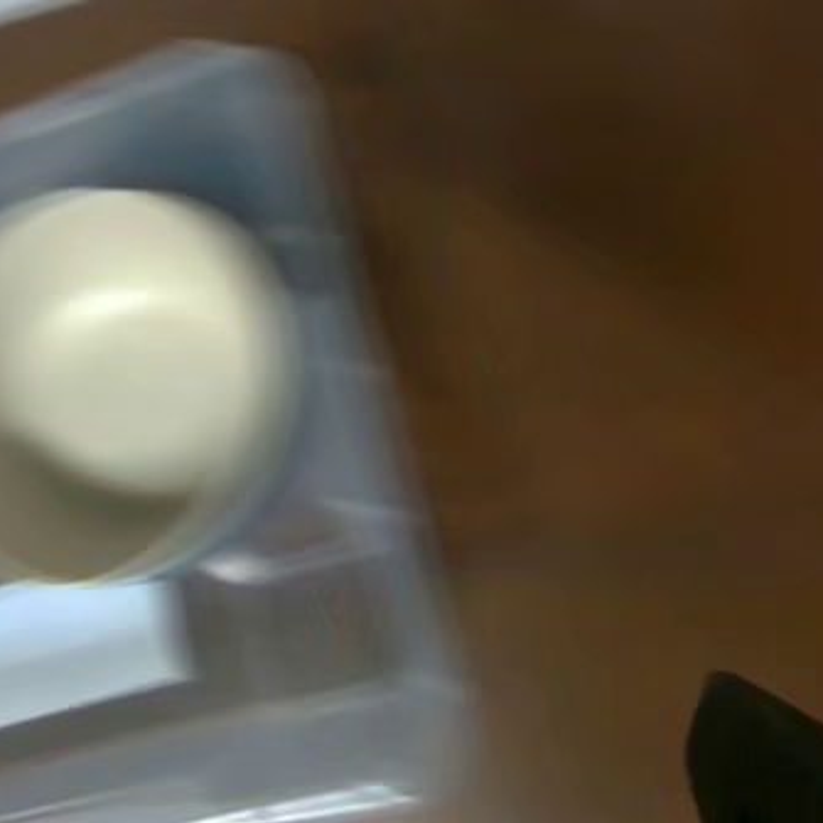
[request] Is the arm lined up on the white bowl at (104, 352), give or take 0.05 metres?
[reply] No
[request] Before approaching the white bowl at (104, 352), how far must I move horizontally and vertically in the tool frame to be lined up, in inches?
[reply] 3.8 to the left, 2.1 down
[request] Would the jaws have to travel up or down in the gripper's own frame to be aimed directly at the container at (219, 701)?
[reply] down
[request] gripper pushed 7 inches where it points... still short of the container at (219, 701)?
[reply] Yes
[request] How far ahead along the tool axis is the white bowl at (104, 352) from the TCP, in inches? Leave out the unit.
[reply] 11.8
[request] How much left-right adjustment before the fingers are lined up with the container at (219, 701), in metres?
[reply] 0.040 to the left
